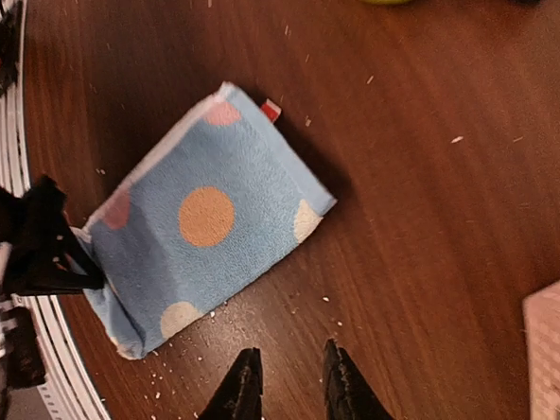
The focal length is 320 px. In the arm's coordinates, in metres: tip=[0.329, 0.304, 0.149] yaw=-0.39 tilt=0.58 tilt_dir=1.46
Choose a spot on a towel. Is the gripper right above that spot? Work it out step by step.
Towel: pixel (220, 200)
Going straight down, the gripper lands at: (326, 290)
Offset right in the image ≈ -0.076 m
Offset up in the image ≈ 0.068 m
Image right, in the arm's axes = (cos(yaw), sin(yaw)) = (cos(-0.39), sin(-0.39)) = (0.925, -0.380)
Image up, in the arm's axes = (-sin(yaw), cos(yaw)) = (0.380, 0.925)
Move = offset right × image right + offset up × image up = -0.076 × (0.925, -0.380) + 0.068 × (0.380, 0.925) = (-0.044, 0.092) m
Goal = tip + move = (0.329, 0.304) + (-0.044, 0.092) = (0.285, 0.396) m
Length of the move = √((-0.044)² + 0.092²) = 0.102 m
Lined up (within 0.02 m)? 0.102 ≥ 0.02, so no
